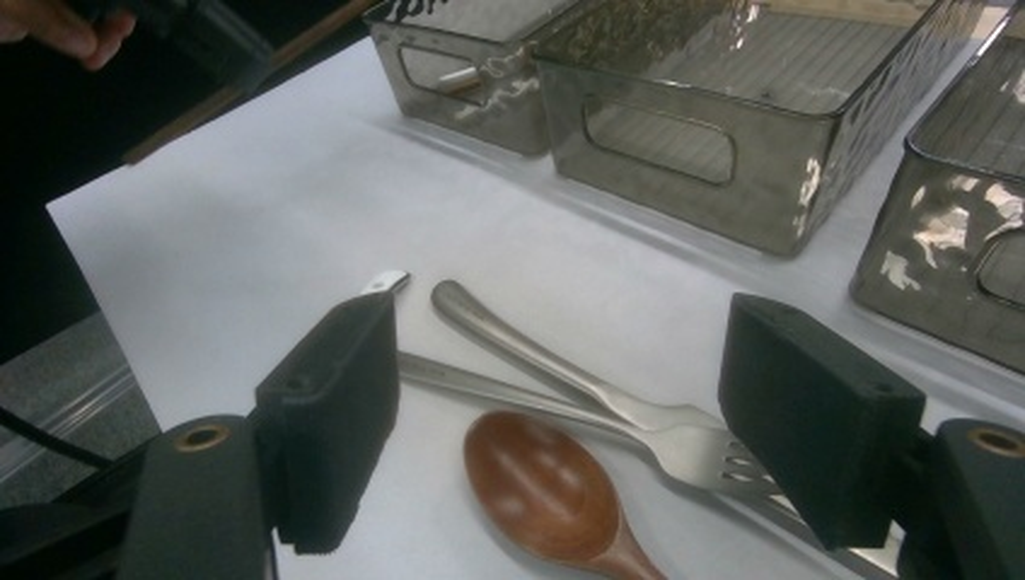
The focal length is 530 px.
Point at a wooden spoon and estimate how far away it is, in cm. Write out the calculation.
Location: (545, 482)
Edge pixels: (523, 547), (601, 468)
Size in pixels = √((601 - 523)² + (547 - 468)²) = 111 px
Physical size ≈ 3.7 cm
Depth = focal length · physical size / size in pixels = 530 · 3.7 / 111 = 17.7 cm
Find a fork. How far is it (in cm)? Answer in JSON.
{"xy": [678, 441], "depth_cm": 19.7}
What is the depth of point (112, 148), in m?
1.043
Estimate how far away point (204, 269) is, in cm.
33.4
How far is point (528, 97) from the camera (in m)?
0.311
